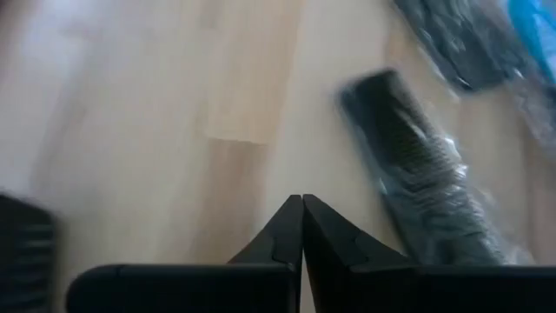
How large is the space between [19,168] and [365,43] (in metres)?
0.207

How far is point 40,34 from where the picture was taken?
0.189 meters

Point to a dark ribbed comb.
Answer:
[408, 156]

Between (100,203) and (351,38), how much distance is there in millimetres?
159

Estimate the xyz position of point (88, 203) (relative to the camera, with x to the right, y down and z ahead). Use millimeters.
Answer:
(-102, 23, 149)

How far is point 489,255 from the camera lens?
0.344ft

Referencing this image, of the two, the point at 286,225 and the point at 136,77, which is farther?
the point at 136,77

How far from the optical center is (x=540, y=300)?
0.035m

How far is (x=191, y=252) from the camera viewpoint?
0.418ft

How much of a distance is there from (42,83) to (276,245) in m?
0.201

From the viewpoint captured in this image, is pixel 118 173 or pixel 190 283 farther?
pixel 118 173

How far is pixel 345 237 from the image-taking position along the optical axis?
7.1 cm

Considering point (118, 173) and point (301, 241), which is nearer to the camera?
point (301, 241)

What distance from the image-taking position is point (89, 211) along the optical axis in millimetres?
147

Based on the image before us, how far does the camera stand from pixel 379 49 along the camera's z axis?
0.469 ft

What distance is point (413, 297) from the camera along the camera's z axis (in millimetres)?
36

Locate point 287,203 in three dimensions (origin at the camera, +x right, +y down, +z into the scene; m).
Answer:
(0.003, 0.015, 0.096)

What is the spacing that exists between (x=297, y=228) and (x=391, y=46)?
0.373ft
